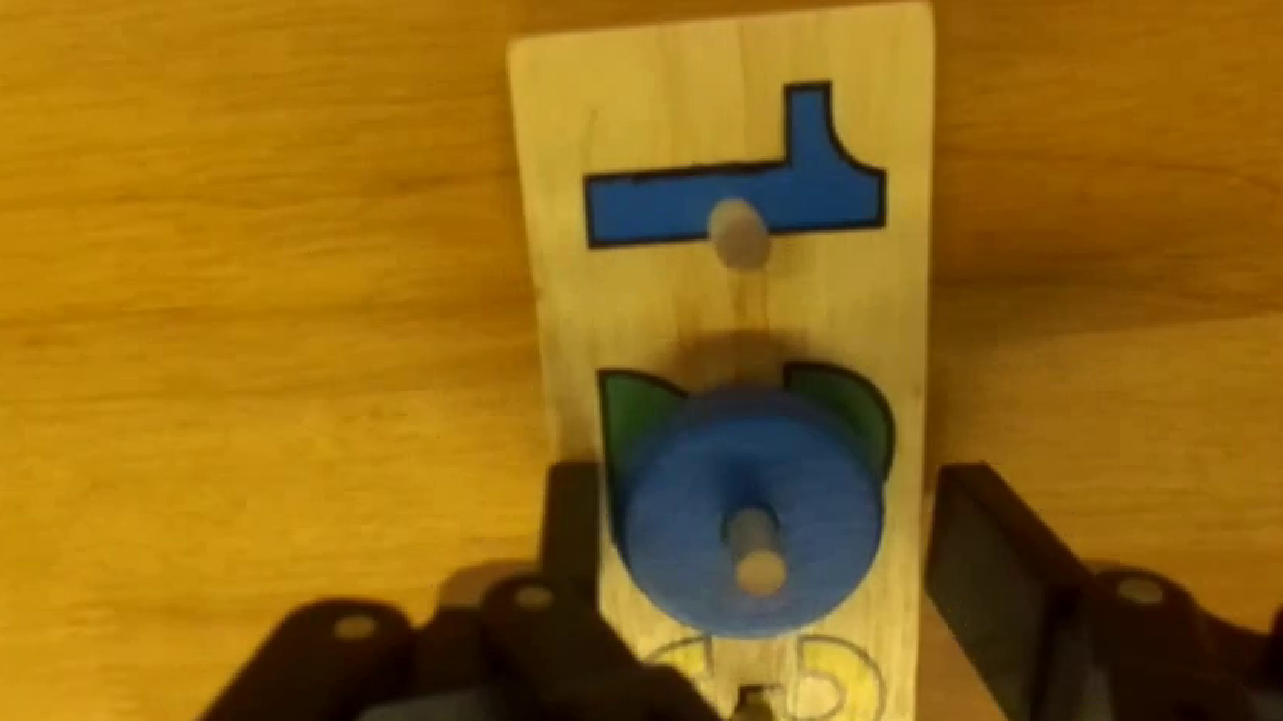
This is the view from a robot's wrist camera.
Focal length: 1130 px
Q1. Quick check: width of the blue disc?
A1. approx. 1.4 in

Q2. How much distance separates the camera from the blue numeral?
A2. approx. 5.9 in

Q3. What is the distance between the camera and the wooden board?
A3. approx. 6.2 in

